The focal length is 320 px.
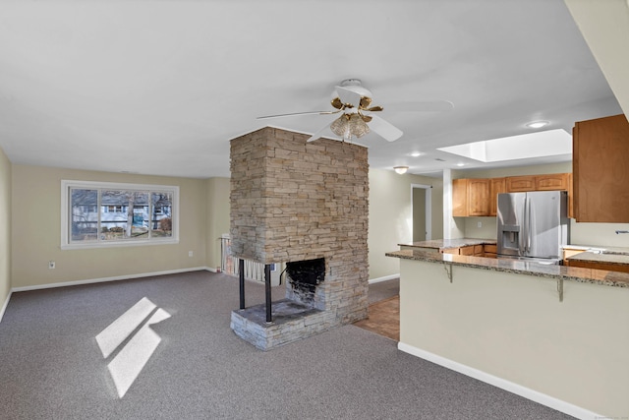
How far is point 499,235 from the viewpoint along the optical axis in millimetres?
5457

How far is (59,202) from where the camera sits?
6047 mm

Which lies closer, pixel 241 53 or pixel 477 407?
pixel 241 53

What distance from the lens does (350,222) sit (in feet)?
13.4

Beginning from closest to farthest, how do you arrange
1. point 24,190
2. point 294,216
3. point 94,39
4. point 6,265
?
1. point 94,39
2. point 294,216
3. point 6,265
4. point 24,190

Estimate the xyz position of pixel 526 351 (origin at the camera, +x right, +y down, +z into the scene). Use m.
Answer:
(1.62, 1.08, 2.48)

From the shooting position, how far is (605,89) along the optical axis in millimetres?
2230

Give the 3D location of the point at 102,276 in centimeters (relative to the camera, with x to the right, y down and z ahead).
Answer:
(-426, 134, 650)

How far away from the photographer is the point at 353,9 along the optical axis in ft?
4.55

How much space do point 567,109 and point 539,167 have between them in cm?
339

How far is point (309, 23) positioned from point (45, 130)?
3291mm

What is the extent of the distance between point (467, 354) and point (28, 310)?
225 inches

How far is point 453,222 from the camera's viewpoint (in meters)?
6.33

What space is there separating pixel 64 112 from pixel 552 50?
3549 millimetres

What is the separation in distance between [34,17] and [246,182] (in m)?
2.26

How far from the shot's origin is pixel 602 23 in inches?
29.9

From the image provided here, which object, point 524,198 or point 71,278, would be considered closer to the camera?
point 524,198

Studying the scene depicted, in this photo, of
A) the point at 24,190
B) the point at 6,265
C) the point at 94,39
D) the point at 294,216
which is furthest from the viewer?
the point at 24,190

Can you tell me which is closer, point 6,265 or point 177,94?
point 177,94

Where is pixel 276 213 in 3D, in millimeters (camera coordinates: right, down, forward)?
(-389, 40, 3326)

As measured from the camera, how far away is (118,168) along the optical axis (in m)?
6.07

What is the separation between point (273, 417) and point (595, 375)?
2195 mm

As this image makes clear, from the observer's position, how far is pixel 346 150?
4.03 metres
